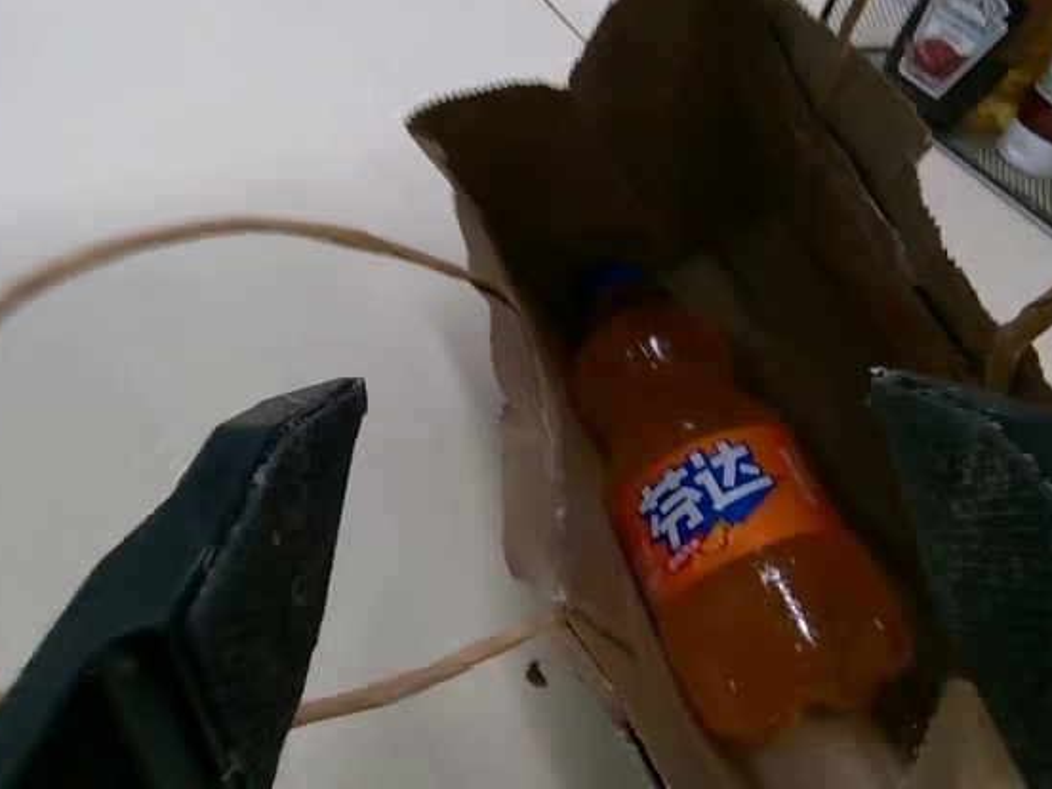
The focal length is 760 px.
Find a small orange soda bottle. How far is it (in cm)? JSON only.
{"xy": [734, 534], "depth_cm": 19.0}
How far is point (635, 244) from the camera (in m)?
0.266
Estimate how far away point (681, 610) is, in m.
0.190
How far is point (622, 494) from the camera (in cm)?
21.4
